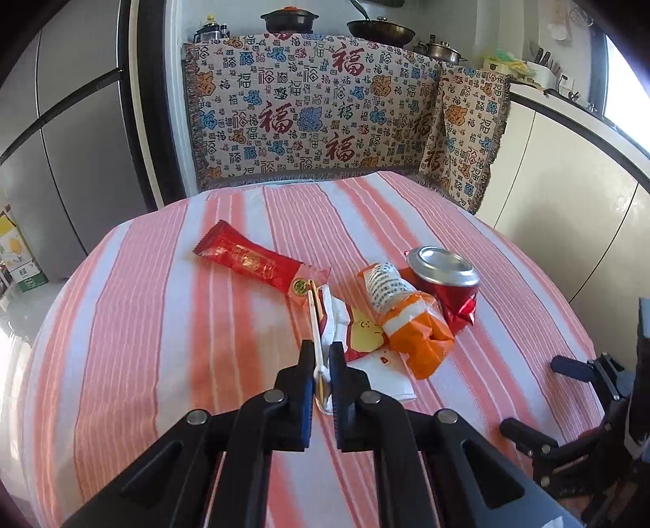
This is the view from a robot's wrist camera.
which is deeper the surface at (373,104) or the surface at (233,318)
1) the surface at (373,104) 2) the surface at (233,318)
1) the surface at (373,104)
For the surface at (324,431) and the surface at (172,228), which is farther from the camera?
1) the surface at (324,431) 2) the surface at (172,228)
2) the surface at (172,228)
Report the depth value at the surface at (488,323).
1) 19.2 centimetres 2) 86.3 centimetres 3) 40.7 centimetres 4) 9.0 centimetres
1) 19.2 centimetres
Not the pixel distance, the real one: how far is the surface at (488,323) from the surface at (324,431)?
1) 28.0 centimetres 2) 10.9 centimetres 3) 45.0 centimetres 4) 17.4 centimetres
4) 17.4 centimetres
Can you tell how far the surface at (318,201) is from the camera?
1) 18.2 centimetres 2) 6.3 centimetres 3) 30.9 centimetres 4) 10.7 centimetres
3) 30.9 centimetres
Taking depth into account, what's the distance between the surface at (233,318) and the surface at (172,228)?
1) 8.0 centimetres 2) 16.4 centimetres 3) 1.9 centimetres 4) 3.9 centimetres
2) 16.4 centimetres
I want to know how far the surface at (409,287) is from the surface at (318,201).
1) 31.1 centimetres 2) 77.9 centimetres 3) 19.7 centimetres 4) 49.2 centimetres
3) 19.7 centimetres
